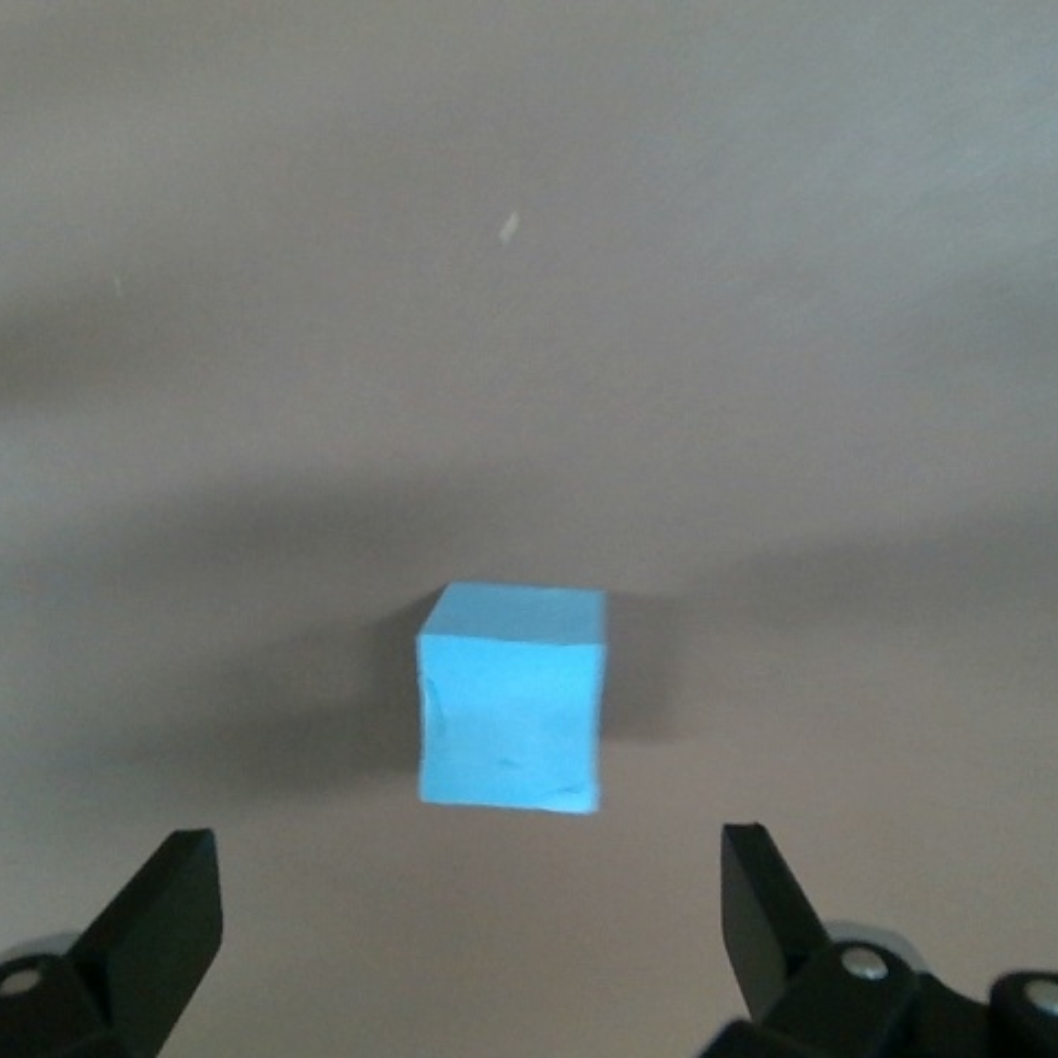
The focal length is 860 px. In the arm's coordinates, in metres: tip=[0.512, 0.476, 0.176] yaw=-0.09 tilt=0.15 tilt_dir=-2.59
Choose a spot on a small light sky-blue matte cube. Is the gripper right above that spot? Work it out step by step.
Small light sky-blue matte cube: pixel (510, 651)
Spot straight below the gripper: (531, 654)
Error right in the image ≈ -0.006 m
Error up in the image ≈ 0.001 m
Image right, in the arm's axes = (cos(yaw), sin(yaw)) = (cos(-0.09), sin(-0.09)) = (0.996, -0.090)
Image up, in the arm's axes = (-sin(yaw), cos(yaw)) = (0.090, 0.996)
Move = error right · image right + error up · image up = -0.006 · (0.996, -0.090) + 0.001 · (0.090, 0.996) = (-0.006, 0.002) m
Target = tip + move = (0.512, 0.476) + (-0.006, 0.002) = (0.506, 0.478) m
Distance to move = √((-0.006)² + 0.002²) = 0.006 m
Lined up (within 0.02 m)? 0.006 < 0.02, so yes
